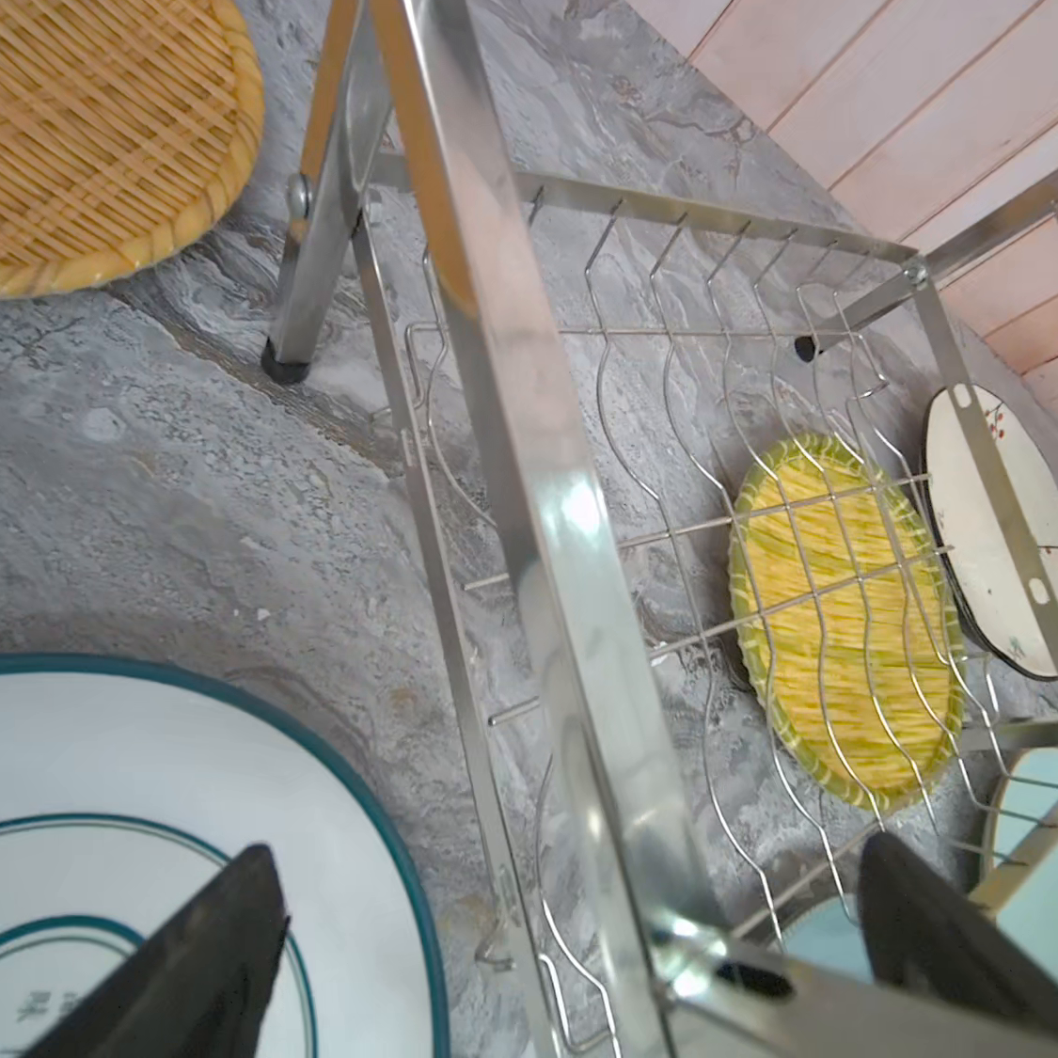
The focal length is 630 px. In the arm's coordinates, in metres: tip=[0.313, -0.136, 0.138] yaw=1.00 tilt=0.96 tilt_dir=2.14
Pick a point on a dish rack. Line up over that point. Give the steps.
Dish rack: pixel (614, 339)
Spot straight below the gripper: (561, 878)
Offset right in the picture ≈ 0.104 m
Offset up in the picture ≈ 0.201 m
Picture right, in the arm's axes = (cos(yaw), sin(yaw)) = (cos(1.00), sin(1.00)) = (0.540, 0.841)
Picture up, in the arm's axes = (-sin(yaw), cos(yaw)) = (-0.841, 0.540)
Move = offset right * picture right + offset up * picture up = 0.104 * (0.540, 0.841) + 0.201 * (-0.841, 0.540) = (-0.113, 0.196) m
Target = tip + move = (0.313, -0.136) + (-0.113, 0.196) = (0.200, 0.060) m
Length of the move = sqrt((-0.113)^2 + 0.196^2) = 0.226 m
Already lined up (within 0.02 m)? 0.226 >= 0.02, so no
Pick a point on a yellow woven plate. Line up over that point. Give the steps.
Yellow woven plate: pixel (871, 644)
Spot straight below the gripper: (561, 878)
Offset right in the picture ≈ 0.260 m
Offset up in the picture ≈ 0.072 m
Picture right, in the arm's axes = (cos(yaw), sin(yaw)) = (cos(1.00), sin(1.00)) = (0.540, 0.841)
Picture up, in the arm's axes = (-sin(yaw), cos(yaw)) = (-0.841, 0.540)
Move = offset right * picture right + offset up * picture up = 0.260 * (0.540, 0.841) + 0.072 * (-0.841, 0.540) = (0.080, 0.258) m
Target = tip + move = (0.313, -0.136) + (0.080, 0.258) = (0.393, 0.122) m
Length of the move = sqrt(0.080^2 + 0.258^2) = 0.270 m
Already lined up (within 0.02 m)? 0.270 >= 0.02, so no
